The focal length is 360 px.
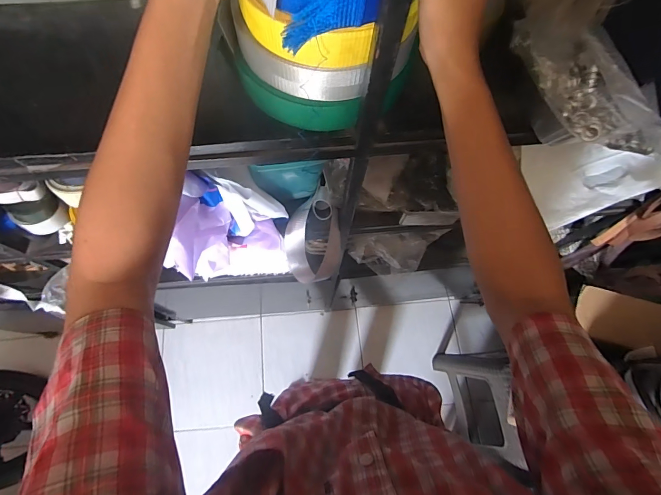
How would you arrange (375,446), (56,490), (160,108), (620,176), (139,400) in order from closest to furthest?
(56,490), (139,400), (160,108), (375,446), (620,176)

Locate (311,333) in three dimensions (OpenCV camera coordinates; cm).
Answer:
(-8.2, 35.4, 149.1)

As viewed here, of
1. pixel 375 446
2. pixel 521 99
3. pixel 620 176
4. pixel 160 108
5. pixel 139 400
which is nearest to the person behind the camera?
pixel 139 400

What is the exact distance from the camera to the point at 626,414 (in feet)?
0.816

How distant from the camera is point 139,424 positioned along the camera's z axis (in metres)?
0.207

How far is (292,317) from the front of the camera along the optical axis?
1.504 m

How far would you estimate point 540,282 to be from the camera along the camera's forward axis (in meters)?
0.322

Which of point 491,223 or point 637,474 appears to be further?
point 491,223

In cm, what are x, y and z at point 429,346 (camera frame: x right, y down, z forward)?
(39.7, 39.8, 148.2)

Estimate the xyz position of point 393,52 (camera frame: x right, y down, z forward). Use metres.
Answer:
(0.050, -0.156, 0.286)

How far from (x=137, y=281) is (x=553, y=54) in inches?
16.66

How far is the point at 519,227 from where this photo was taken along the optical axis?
319 mm

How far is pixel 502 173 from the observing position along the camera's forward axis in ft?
1.012

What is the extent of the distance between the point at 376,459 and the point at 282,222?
41.3cm

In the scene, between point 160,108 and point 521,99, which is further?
point 521,99

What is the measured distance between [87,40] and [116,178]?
30.7 centimetres

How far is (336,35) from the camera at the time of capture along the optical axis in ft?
0.959

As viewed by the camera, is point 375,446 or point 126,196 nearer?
point 126,196

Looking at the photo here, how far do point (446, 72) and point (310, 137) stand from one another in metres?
0.155

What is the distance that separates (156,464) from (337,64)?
1.068ft

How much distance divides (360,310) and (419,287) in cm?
26.5

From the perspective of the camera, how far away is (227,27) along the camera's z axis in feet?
1.149

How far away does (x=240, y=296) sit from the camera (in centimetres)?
151.9
